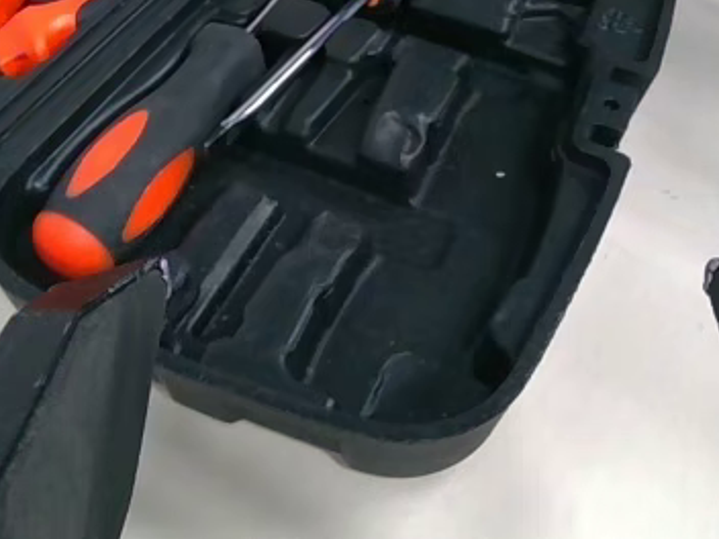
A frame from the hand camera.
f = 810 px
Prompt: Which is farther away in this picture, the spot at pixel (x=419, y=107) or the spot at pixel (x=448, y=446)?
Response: The spot at pixel (x=419, y=107)

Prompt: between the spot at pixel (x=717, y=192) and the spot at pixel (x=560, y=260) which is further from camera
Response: The spot at pixel (x=717, y=192)

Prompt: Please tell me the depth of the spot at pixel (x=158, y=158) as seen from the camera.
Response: 7.6 inches

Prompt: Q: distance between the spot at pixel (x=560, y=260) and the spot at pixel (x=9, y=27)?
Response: 6.1 inches

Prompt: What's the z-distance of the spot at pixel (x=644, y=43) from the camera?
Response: 9.1 inches

